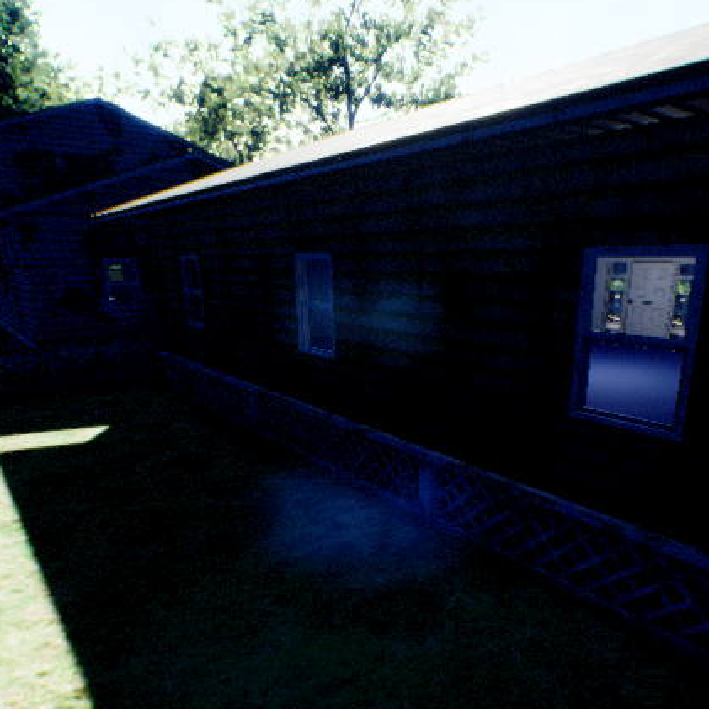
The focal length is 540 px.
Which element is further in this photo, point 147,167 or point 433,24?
point 433,24

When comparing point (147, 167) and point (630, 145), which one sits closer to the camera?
point (630, 145)

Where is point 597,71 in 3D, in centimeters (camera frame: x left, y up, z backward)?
(-227, 261, -526)

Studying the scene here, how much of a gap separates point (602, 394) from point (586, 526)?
3.49m

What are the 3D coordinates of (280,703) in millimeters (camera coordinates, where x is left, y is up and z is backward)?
(601, -2869, -4177)

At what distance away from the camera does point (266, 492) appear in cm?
822

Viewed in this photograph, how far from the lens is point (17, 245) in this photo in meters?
15.7

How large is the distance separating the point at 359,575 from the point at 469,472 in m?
1.74

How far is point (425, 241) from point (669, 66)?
348 centimetres

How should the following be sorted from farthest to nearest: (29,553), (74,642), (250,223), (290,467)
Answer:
1. (250,223)
2. (290,467)
3. (29,553)
4. (74,642)

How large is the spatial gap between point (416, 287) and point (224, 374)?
6.21 m

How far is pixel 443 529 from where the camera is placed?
6.93m

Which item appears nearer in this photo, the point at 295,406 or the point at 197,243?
the point at 295,406

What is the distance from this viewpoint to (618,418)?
16.0 ft

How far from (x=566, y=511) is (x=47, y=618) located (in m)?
5.38

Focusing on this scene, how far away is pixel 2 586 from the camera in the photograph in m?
5.92

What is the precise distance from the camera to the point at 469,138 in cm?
435

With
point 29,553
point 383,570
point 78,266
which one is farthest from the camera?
point 78,266

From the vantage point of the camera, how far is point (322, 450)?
913 centimetres

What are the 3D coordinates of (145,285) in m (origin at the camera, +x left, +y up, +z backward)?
(6.62, 2.11, -17.64)

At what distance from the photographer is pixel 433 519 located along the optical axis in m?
7.07

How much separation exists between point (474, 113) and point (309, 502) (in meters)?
5.49

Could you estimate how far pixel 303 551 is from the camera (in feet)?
21.3
